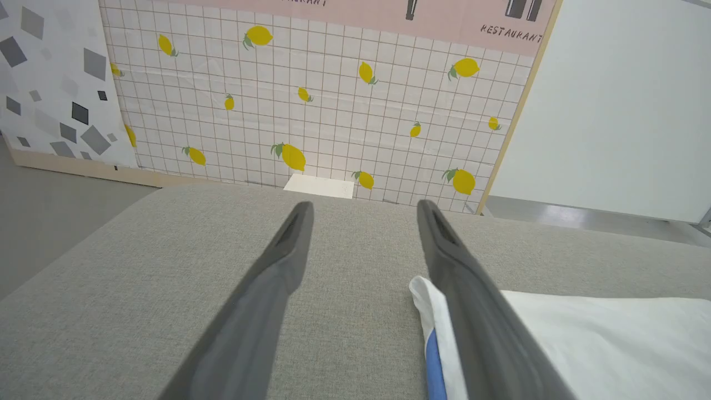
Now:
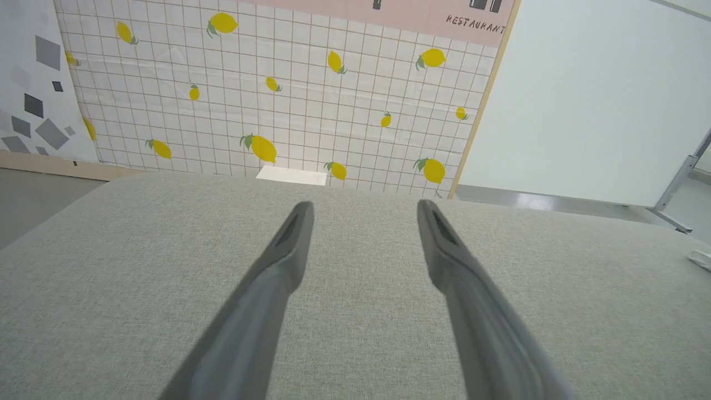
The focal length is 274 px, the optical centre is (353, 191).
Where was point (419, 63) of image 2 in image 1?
[451, 73]
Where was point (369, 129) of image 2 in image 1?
[398, 139]
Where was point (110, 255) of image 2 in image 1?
[159, 270]
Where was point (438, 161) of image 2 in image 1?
[468, 172]
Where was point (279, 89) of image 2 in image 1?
[310, 99]
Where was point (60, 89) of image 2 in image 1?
[104, 98]
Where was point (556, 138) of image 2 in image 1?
[594, 149]
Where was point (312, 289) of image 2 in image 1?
[355, 313]
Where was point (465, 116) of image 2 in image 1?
[498, 127]
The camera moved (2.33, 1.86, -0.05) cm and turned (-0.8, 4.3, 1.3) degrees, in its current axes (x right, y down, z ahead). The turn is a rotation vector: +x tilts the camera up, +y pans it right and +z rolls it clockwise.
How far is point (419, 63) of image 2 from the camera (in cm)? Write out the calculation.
Match in image 1: (451, 73)
Lens distortion: small
Without the rotation = (451, 73) rotated by (0.8, -4.3, -1.3) degrees = (426, 69)
Parallax in x = 426 − 419 = 7 px, too small to triangulate
Depth by eye ≈ 80.9 cm
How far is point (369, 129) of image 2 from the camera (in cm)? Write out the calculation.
Match in image 1: (398, 139)
Lens distortion: small
Without the rotation = (398, 139) rotated by (0.8, -4.3, -1.3) degrees = (376, 135)
Parallax in x = 376 − 369 = 7 px, too small to triangulate
Depth by eye ≈ 90.4 cm
